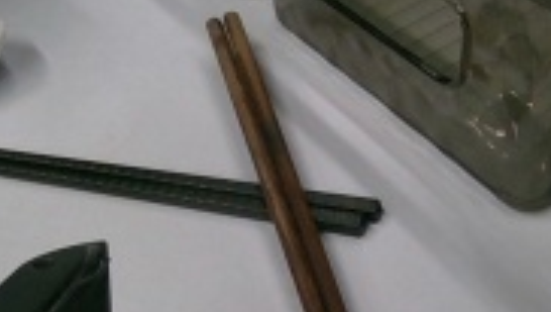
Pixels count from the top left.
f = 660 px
The distance from the camera to the surface at (83, 143) exceeds that to the brown chopsticks @ (313, 277) by 68 mm.
As for the surface at (68, 304) and the surface at (213, 131), the farther away is the surface at (213, 131).
The additional distance from the camera to the surface at (264, 192), beyond the surface at (494, 295), is 29 mm.
The distance of the brown chopsticks @ (313, 277) from the surface at (213, 131) is about 84 mm.
The distance from the camera to the surface at (443, 152) is 231 mm.
The surface at (68, 304) lies at a distance from the surface at (264, 192) of about 142 mm.
From the surface at (10, 243) to the surface at (83, 143) it is 50 mm.
The distance from the camera to the surface at (10, 243) is 230 mm.
